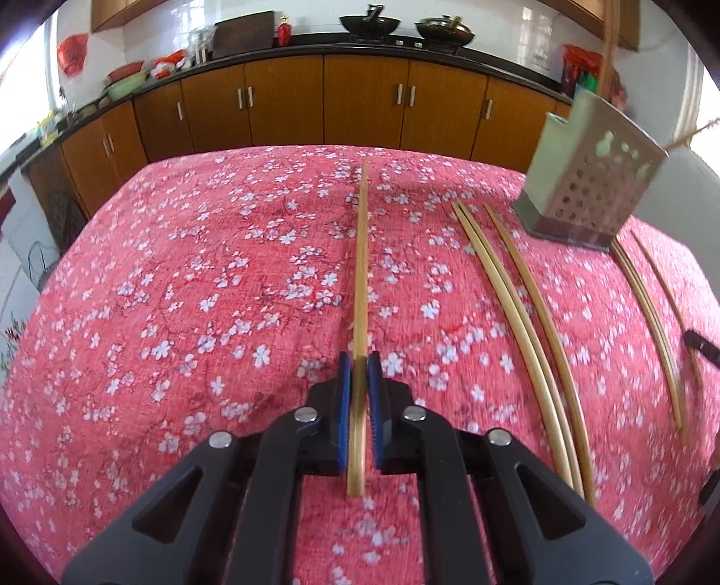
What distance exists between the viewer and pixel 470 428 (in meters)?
0.111

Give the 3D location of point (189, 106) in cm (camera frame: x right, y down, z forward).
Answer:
(-87.5, -97.4, 98.4)

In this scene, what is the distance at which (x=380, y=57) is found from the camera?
2.843 ft

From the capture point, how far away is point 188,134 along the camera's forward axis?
1.116 m

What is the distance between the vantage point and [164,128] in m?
1.054

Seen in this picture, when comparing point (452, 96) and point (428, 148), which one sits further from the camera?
point (428, 148)

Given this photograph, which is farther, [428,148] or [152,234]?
[428,148]

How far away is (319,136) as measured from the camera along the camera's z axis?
46.89 inches

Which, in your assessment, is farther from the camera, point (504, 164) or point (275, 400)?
point (504, 164)

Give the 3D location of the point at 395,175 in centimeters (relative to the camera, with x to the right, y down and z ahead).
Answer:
(3.6, -11.4, 24.8)

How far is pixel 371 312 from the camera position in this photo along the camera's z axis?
14.9cm

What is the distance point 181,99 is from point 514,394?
1.672 metres

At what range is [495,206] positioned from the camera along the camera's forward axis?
0.230 metres

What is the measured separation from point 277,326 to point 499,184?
269 millimetres

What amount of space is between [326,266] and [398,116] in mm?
1251

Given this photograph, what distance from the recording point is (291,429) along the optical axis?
0.066 m

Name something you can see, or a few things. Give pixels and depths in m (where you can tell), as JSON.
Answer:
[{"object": "red flowered tablecloth", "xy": [202, 269], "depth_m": 0.161}, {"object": "bamboo chopstick", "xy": [362, 251], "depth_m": 0.173}, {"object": "grey perforated utensil holder", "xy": [590, 179]}]

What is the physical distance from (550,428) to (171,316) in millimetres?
222
